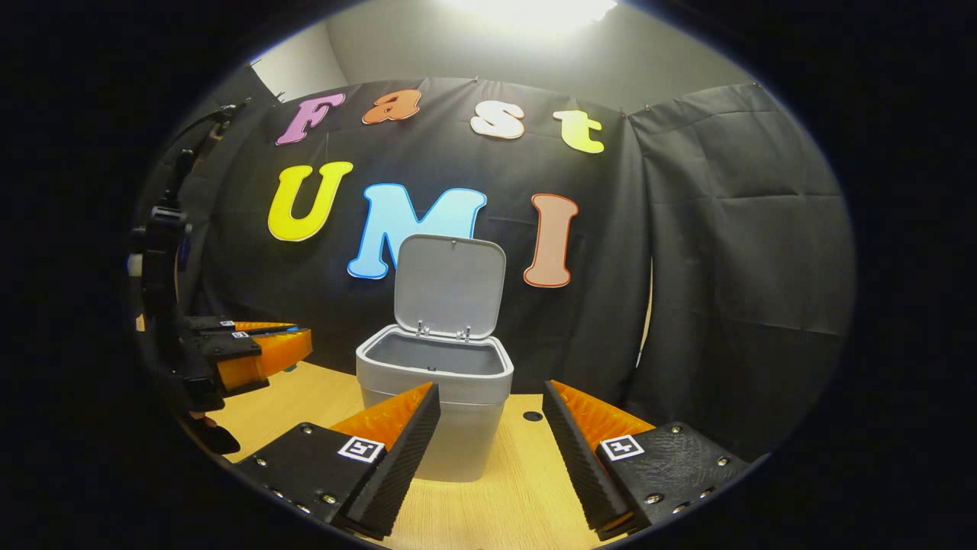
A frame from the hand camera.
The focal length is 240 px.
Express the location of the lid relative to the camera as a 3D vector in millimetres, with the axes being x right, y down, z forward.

(-77, 4, 436)

